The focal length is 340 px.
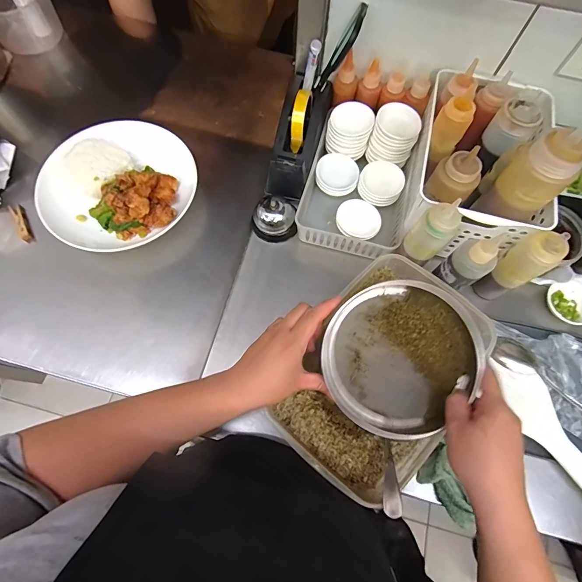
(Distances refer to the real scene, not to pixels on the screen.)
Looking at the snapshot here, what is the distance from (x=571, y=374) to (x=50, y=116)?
43.16 inches

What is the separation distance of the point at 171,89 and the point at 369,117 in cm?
41.3

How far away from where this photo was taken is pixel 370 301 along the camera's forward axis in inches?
16.65

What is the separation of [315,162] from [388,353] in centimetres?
34.6

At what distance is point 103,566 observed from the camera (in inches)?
7.51

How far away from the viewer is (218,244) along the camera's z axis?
58.0 cm

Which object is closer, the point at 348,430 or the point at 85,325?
the point at 348,430

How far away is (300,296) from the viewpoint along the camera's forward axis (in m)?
0.537

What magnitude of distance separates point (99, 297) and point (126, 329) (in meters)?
0.069

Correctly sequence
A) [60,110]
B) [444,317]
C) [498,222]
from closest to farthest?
[444,317] → [498,222] → [60,110]

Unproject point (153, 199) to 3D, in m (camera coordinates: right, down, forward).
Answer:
(-0.226, -0.151, 0.564)

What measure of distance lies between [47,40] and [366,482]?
103.8cm

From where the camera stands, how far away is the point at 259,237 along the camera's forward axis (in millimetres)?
577

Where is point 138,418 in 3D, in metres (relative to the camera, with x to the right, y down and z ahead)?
(-0.147, 0.122, 0.328)

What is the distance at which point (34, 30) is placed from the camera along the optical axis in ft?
2.355

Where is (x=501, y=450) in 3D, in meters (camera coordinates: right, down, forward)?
(0.187, 0.142, 0.303)

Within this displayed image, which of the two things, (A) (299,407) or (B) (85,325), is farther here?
(B) (85,325)

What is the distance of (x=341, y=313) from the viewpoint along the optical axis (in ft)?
1.395

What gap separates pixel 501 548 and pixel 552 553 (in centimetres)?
131.4

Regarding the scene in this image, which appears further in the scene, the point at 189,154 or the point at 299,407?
the point at 189,154

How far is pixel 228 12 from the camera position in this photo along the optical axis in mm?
1028

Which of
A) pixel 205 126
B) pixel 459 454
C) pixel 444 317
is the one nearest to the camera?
pixel 459 454

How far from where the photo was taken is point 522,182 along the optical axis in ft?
1.331
